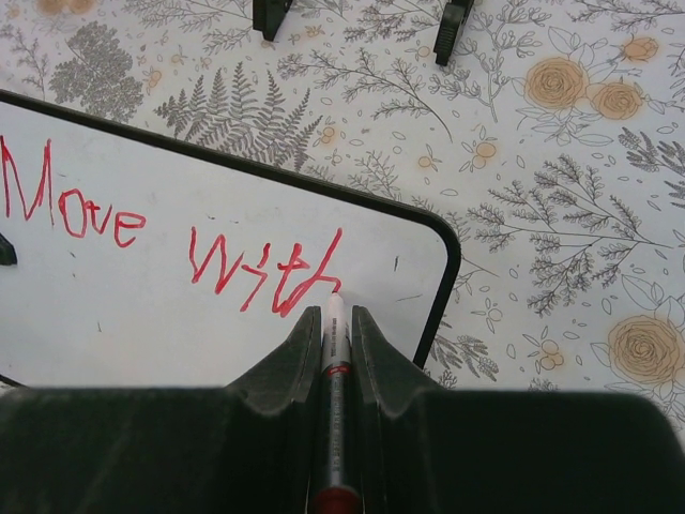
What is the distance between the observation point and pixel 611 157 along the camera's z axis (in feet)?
0.880

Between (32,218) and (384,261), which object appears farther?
(32,218)

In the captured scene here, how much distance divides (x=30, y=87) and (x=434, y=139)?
1.332 ft

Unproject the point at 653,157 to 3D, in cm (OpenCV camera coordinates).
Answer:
(19.6, -6.5, 26.2)

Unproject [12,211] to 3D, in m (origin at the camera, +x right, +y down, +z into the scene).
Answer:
(-0.193, -0.029, 0.243)

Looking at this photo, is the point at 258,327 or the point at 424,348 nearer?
the point at 424,348

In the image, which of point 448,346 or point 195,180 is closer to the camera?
point 195,180

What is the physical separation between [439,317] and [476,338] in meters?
0.091

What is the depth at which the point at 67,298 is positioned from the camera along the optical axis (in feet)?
0.835

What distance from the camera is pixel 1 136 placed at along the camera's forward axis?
8.93 inches

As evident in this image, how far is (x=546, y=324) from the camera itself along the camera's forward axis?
26.0cm

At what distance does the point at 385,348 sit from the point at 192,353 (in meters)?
0.167

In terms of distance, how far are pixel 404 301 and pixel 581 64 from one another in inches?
8.79

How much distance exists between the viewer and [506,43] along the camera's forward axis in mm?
300

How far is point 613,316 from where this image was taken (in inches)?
9.89

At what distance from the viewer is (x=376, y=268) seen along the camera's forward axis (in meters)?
0.193

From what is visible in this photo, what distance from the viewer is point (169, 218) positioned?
0.215 m

